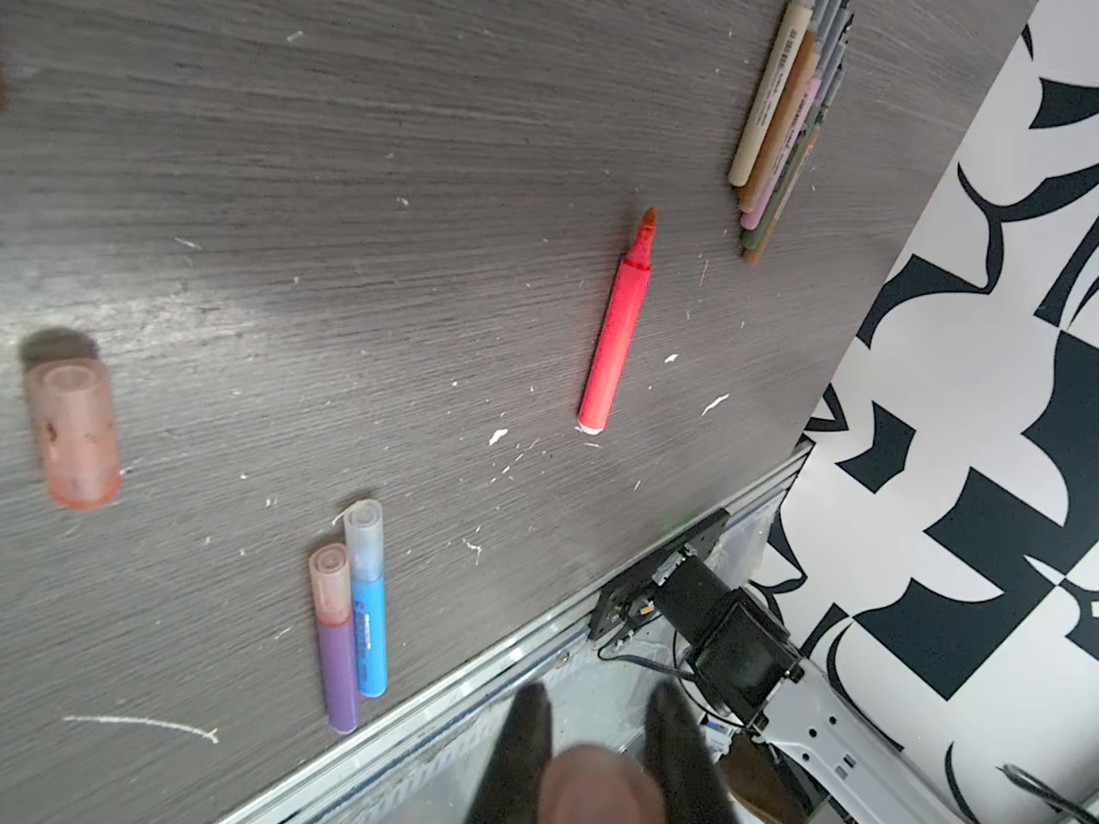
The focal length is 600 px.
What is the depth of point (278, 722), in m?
0.294
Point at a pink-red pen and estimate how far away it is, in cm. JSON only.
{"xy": [634, 271], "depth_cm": 27.6}
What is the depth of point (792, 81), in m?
0.292
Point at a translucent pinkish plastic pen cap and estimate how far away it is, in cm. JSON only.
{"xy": [68, 386], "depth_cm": 14.8}
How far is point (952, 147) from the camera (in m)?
0.555
